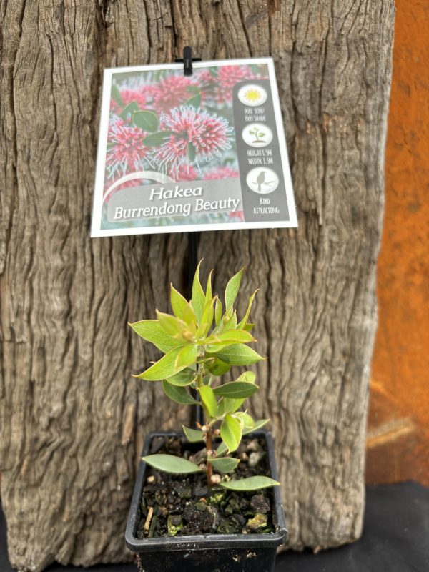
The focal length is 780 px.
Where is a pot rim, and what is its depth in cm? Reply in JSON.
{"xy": [206, 537], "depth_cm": 35.6}
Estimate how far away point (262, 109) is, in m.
0.376
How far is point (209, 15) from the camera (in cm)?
40.7
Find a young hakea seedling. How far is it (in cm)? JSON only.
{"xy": [202, 370], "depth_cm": 35.9}
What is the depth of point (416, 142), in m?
0.460
